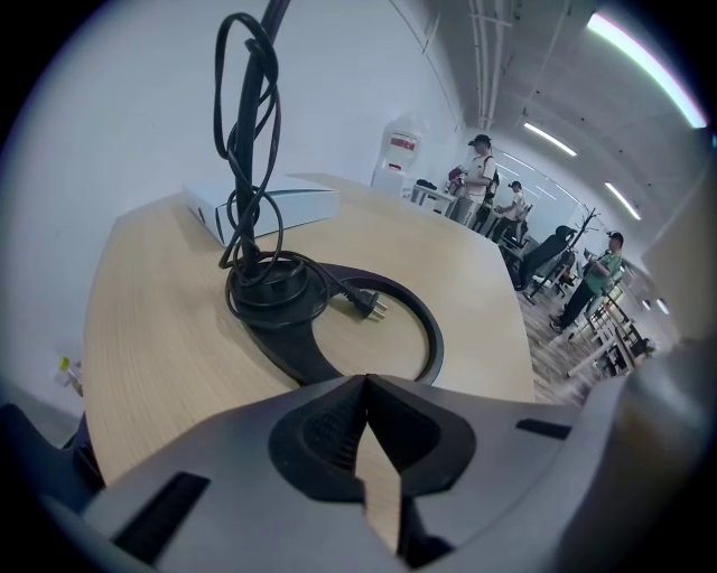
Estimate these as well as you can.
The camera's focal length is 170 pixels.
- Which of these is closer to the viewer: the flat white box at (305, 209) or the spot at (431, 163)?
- Closer: the flat white box at (305, 209)
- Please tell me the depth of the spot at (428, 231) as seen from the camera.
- I'd estimate 17.8 inches.
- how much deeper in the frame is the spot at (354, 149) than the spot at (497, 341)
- Approximately 30.4 inches.
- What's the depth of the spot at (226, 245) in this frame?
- 7.9 inches.
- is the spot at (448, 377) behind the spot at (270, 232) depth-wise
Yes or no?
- No
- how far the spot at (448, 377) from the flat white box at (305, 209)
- About 12.8 inches.
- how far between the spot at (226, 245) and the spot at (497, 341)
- The distance is about 15.9 inches.
